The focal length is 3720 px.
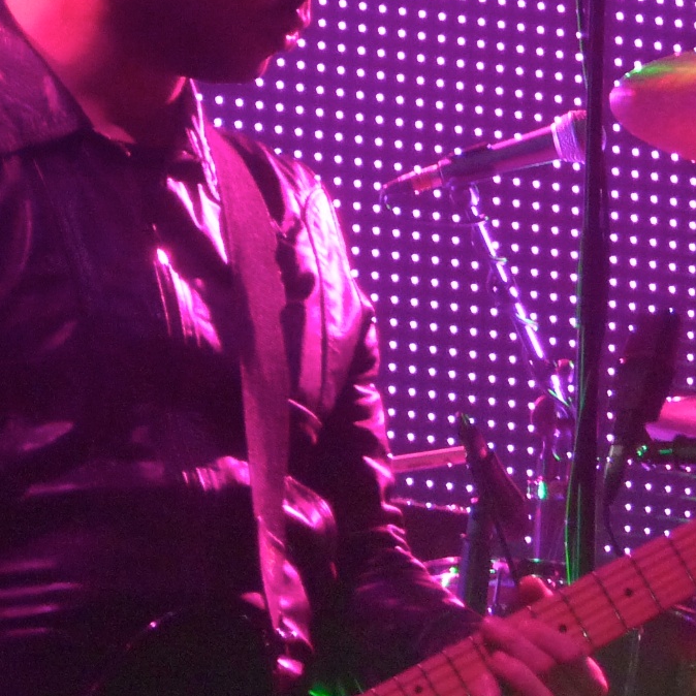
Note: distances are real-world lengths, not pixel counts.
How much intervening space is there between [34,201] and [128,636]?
24.4 inches

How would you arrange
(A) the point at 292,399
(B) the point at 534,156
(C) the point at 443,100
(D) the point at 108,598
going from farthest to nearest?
(C) the point at 443,100
(B) the point at 534,156
(A) the point at 292,399
(D) the point at 108,598

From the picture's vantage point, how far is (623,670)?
8.08m

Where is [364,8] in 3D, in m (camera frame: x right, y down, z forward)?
(0.05, -1.04, 11.43)

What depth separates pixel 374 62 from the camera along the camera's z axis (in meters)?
11.4

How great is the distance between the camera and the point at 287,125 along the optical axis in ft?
37.0

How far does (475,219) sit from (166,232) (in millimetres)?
4403

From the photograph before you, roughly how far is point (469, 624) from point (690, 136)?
409 cm

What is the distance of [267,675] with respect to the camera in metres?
4.14

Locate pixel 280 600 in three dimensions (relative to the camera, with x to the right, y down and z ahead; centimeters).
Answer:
(-8, 30, 443)

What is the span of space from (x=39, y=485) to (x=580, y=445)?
218cm

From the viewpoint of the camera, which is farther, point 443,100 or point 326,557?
point 443,100

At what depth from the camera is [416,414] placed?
11.3m

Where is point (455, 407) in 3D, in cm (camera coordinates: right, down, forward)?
(33, 18, 1140)

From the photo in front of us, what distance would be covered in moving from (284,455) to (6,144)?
1.70ft

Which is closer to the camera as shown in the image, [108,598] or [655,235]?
[108,598]

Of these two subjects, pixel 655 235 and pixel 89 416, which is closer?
pixel 89 416

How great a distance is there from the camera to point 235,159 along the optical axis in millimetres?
5155

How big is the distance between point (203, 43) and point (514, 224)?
6817 millimetres

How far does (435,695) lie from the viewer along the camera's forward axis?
14.1 ft

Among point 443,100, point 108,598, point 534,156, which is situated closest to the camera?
point 108,598

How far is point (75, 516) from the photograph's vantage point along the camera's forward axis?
4191mm

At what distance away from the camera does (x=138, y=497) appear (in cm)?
426
